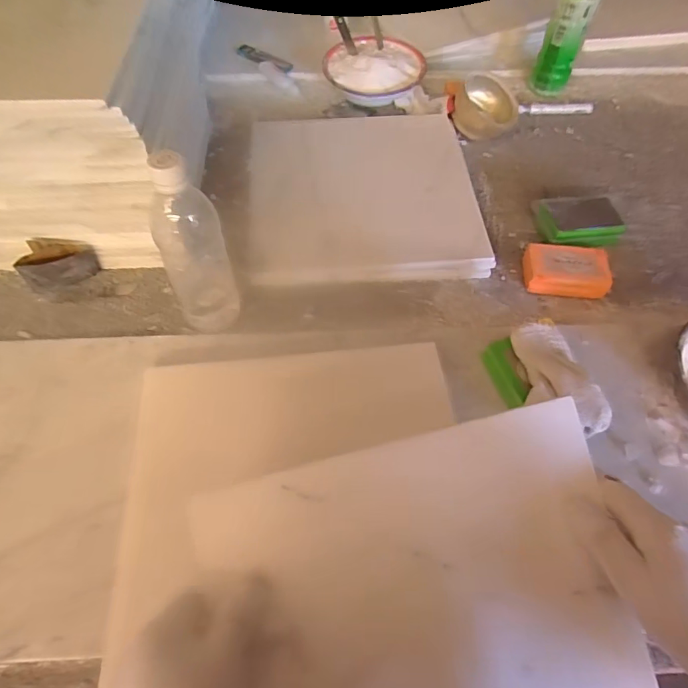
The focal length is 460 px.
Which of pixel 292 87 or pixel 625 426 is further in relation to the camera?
pixel 292 87

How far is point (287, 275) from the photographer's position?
55.2 centimetres

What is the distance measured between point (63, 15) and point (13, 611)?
582 mm

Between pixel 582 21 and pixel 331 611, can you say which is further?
pixel 582 21

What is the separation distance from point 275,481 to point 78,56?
18.12 inches

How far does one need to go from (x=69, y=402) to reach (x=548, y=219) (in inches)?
23.71

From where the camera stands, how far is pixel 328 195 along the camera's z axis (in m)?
0.608

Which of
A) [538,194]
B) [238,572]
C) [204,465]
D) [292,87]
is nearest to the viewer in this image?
[238,572]

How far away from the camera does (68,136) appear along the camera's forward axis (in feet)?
1.457

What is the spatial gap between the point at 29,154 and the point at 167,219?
0.573 ft

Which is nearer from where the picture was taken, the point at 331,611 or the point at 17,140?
the point at 331,611

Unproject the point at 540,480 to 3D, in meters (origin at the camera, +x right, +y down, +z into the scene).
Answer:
(0.153, 0.107, 0.362)

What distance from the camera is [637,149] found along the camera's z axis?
0.725m

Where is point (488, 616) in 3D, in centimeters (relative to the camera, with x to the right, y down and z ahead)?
(10.8, 20.4, 34.8)

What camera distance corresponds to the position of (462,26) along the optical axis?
2.781ft

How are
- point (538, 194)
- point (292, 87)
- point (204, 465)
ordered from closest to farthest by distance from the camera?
point (204, 465)
point (538, 194)
point (292, 87)

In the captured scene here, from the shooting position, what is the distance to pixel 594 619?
341 mm

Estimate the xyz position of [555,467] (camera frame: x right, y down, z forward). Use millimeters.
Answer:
(165, 96, 361)

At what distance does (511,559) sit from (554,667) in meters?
0.079

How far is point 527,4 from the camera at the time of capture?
952mm

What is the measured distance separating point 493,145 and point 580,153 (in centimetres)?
13.1

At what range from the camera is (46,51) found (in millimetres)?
461

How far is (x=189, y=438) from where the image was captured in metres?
0.446
